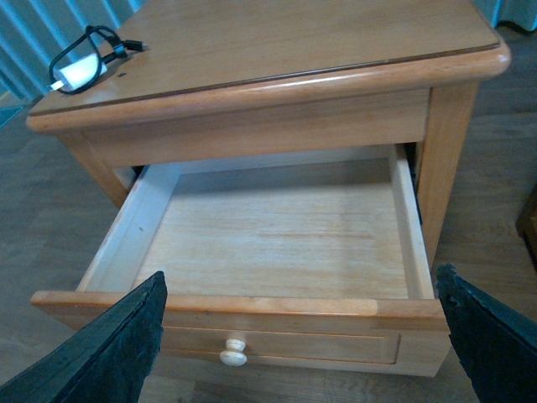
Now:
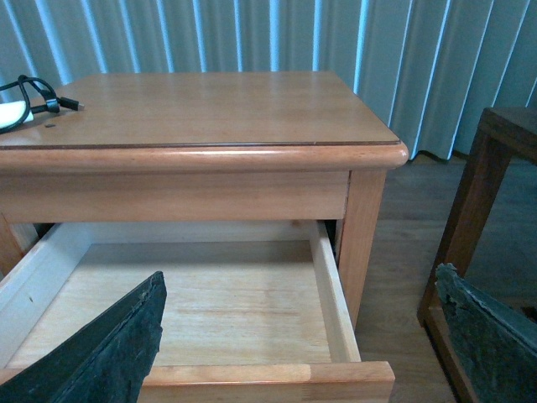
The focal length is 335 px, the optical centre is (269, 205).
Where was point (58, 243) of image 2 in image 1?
[152, 179]
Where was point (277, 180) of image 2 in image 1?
[345, 108]
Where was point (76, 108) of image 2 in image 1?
[141, 49]
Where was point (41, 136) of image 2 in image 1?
[117, 87]
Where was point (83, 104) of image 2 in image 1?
[146, 43]
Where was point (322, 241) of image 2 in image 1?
[400, 164]
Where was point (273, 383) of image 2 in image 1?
[342, 314]
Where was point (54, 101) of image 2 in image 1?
[121, 46]
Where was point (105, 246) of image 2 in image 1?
[191, 176]
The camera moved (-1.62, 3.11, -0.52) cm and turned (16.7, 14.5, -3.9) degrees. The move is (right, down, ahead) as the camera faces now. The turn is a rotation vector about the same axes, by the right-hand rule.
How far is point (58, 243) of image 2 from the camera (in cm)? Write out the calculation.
In image 1: (152, 179)
Lens distortion: small
With the camera's turn undone = (152, 179) rotated by (-16.7, -14.5, 3.9) degrees = (40, 269)
Disparity in y = 269 - 243 = 26 px
Pixels from centre = 269 - 205 = 64 px
Depth = (focal length × move down - pixels from centre × move ahead) / disparity = (335 × 3.11 - 64 × (-0.52)) / 26 = (1041.85 - (-33.28)) / 26 = 1075.13 / 26 = 41.4 cm
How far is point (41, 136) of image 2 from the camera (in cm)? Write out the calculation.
In image 1: (117, 87)
Lens distortion: small
With the camera's turn undone = (117, 87) rotated by (-16.7, -14.5, 3.9) degrees = (20, 166)
Disparity in y = 166 - 136 = 30 px
Pixels from centre = 166 - 205 = -39 px
Depth = (focal length × move down - pixels from centre × move ahead) / disparity = (335 × 3.11 - (-39) × (-0.52)) / 30 = (1041.85 - 20.28) / 30 = 1021.57 / 30 = 34.1 cm
